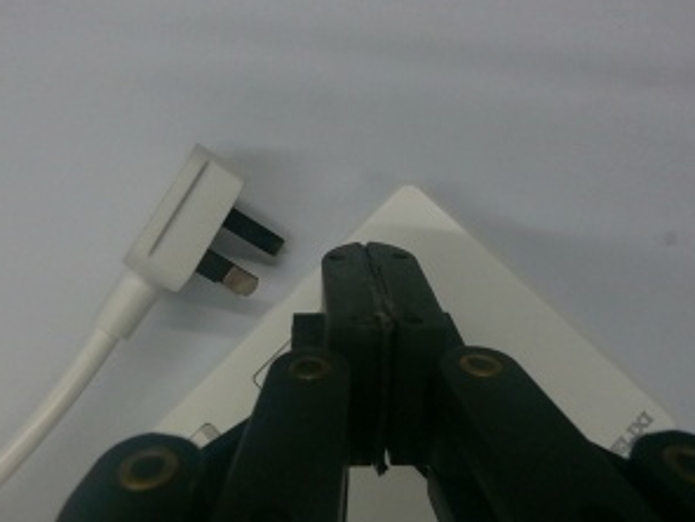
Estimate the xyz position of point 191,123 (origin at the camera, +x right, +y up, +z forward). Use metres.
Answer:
(-0.050, 0.044, 0.161)

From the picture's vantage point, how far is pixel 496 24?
0.161 meters

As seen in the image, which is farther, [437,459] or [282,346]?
[282,346]

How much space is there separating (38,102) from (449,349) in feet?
0.535

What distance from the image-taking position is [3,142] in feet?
0.535

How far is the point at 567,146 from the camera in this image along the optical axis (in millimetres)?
153

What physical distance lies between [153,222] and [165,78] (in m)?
0.070

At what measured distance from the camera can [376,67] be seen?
161 millimetres

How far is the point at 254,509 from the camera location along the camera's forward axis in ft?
0.163

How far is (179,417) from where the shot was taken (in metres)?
0.119

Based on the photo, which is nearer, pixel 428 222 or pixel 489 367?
pixel 489 367

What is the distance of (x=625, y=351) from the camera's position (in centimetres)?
14.2

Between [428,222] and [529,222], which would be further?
[529,222]

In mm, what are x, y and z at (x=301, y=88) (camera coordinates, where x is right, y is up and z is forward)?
(-15, 55, 161)

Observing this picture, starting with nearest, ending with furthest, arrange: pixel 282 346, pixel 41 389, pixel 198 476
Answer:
1. pixel 198 476
2. pixel 282 346
3. pixel 41 389

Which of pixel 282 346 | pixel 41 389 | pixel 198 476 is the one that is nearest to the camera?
pixel 198 476

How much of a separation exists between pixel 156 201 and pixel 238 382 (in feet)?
0.225

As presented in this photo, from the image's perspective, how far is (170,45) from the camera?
166mm

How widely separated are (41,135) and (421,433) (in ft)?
0.514

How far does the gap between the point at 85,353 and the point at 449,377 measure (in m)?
0.096

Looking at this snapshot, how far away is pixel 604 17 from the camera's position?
0.523 ft

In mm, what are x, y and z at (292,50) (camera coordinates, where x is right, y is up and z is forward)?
(-18, 68, 163)

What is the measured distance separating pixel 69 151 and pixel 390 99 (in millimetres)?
105
